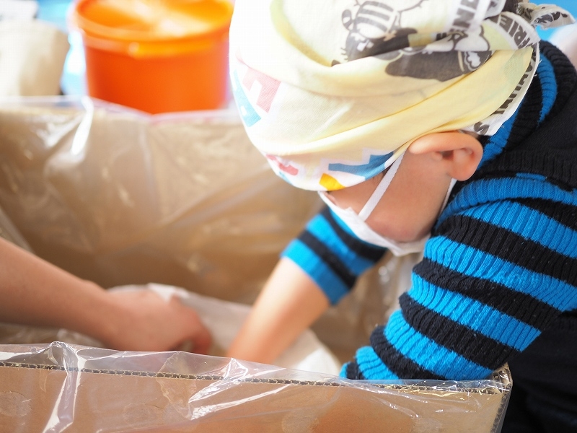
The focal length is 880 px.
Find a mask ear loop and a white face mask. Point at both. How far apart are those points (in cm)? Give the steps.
Mask ear loop: at (380, 190), depth ~ 61.3 cm
White face mask: at (366, 211), depth ~ 63.5 cm
Gap across the image ~ 1.7 cm
Depth gap = 63.5 - 61.3 = 2.2 cm
Total distance = sqrt(gap across the image**2 + depth gap**2) = sqrt(1.7**2 + 2.2**2) = 2.8 cm
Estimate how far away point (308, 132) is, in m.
0.573
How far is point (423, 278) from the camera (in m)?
0.611
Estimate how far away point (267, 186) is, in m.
0.847
